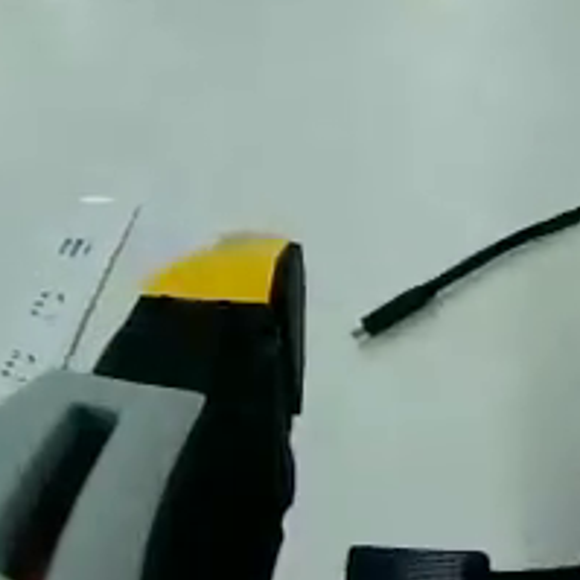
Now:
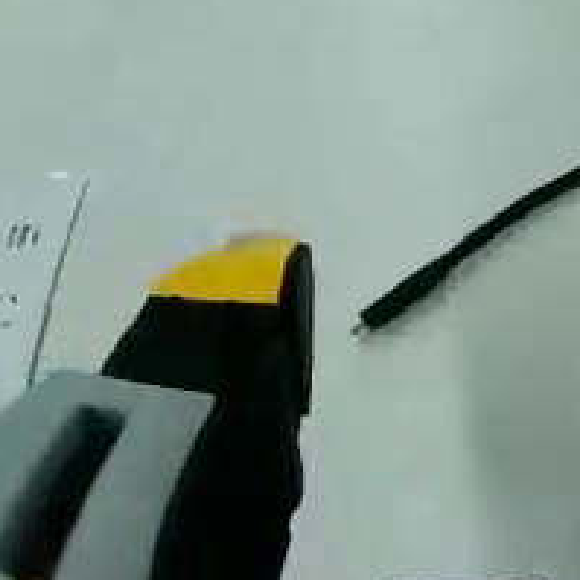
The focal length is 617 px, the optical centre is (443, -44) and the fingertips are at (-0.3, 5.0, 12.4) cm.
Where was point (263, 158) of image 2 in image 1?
[296, 193]
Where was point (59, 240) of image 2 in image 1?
[109, 251]
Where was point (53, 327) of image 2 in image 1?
[93, 322]
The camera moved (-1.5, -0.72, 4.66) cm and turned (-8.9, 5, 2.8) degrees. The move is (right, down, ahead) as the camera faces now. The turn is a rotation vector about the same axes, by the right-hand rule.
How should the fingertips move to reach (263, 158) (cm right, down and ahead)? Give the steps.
In image 1: (296, 193)
Lens distortion: too large to triangulate
Depth ≈ 23.9 cm
Right of the camera ≈ -7.5 cm
Down from the camera ≈ 8.4 cm
Offset = (right, down, depth) - fingertips = (-7.5, 8.4, 23.9) - (-0.3, 5.0, 12.4) = (-7.2, 3.4, 11.5) cm
Between the fingers? no
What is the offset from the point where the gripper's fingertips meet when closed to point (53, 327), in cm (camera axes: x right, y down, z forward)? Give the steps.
In image 1: (93, 322)
Lens distortion: large, but it has little effect on this depth
With the camera's turn undone = (93, 322) rotated by (8.9, -5, -2.8) degrees = (66, 234)
Parallax in y = 234 - 327 = -93 px
Pixels from centre = 234 - (-44) = 278 px
Depth = (focal length * move down - pixels from centre * move ahead) / parallax = (617 * (-0.72) - 278 * 4.66) / (-93) = (-444.24 - 1295.48) / (-93) = -1739.72 / (-93) = 18.7 cm
Right of the camera ≈ -16.6 cm
Down from the camera ≈ 15.8 cm
Offset = (right, down, depth) - fingertips = (-16.6, 15.8, 18.7) - (-0.3, 5.0, 12.4) = (-16.3, 10.8, 6.3) cm
Between the fingers? no
